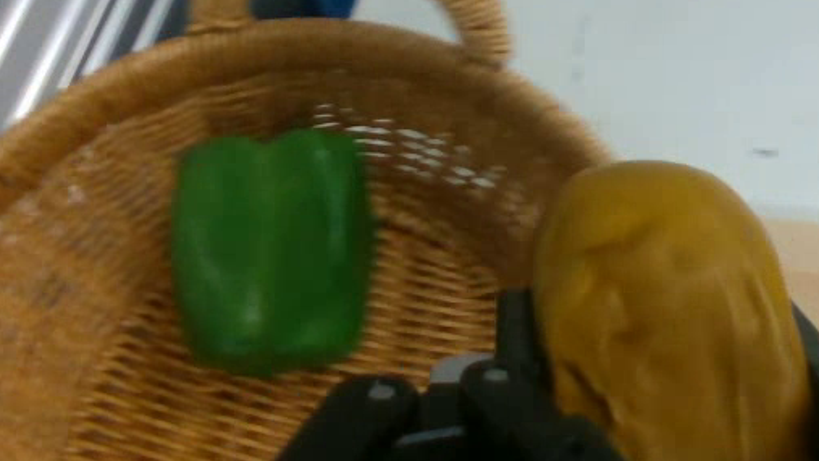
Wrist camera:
The distance from the camera to the mustard-yellow bell pepper at (x=676, y=324) is 14.3cm.
The width of the glossy green bell pepper at (x=267, y=245) is 6.2cm.
From the lens, the tan woven wicker basket is about 34.7cm away.
